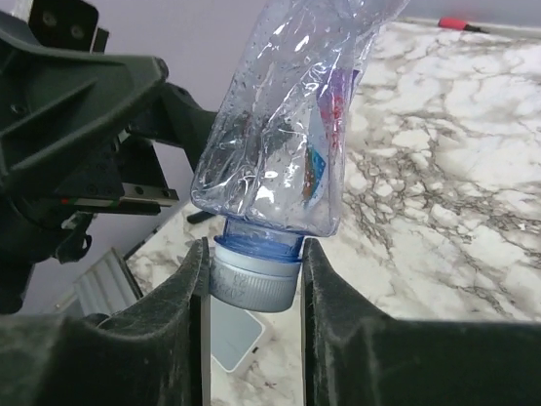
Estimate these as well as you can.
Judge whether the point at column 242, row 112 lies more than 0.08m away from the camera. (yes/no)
Yes.
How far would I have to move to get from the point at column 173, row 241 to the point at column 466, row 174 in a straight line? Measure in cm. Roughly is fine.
About 46cm apart.
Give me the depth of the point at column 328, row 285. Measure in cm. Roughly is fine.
That's 9cm.
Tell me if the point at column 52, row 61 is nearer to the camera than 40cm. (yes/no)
Yes.
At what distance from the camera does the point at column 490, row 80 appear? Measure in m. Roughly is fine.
The depth is 0.56m.
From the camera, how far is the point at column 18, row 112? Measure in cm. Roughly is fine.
Maybe 17cm.
